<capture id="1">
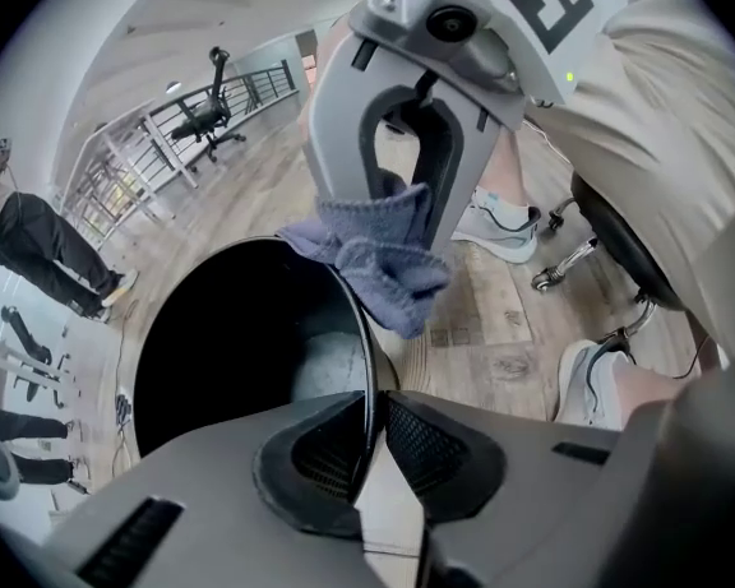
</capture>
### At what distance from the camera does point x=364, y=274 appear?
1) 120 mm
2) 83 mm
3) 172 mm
2) 83 mm

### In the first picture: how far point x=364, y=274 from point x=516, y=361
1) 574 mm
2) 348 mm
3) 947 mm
2) 348 mm

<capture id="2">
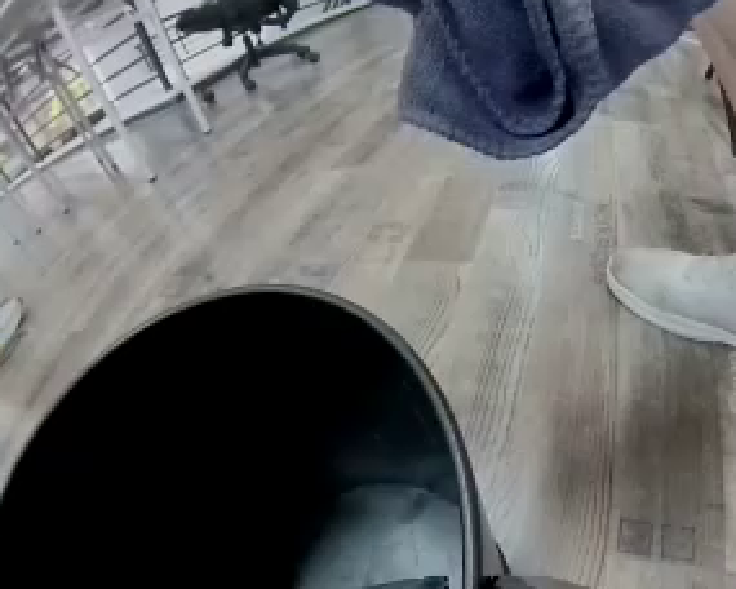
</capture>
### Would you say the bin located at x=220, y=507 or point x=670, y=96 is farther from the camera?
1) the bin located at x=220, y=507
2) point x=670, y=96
2) point x=670, y=96

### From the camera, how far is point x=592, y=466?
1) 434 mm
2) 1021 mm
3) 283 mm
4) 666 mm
3) 283 mm

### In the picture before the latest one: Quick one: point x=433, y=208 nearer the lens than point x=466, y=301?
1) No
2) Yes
2) Yes

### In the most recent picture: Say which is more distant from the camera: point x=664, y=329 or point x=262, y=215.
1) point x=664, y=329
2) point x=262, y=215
2) point x=262, y=215

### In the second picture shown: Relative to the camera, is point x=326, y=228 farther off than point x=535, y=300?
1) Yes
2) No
1) Yes

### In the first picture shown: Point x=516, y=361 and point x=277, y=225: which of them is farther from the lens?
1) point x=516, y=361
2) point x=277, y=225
2) point x=277, y=225

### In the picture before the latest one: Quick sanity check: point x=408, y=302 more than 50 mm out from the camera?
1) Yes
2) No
1) Yes

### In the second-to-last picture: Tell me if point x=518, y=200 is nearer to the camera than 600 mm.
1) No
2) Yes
2) Yes

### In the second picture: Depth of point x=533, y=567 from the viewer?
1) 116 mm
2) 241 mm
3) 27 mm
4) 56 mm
2) 241 mm

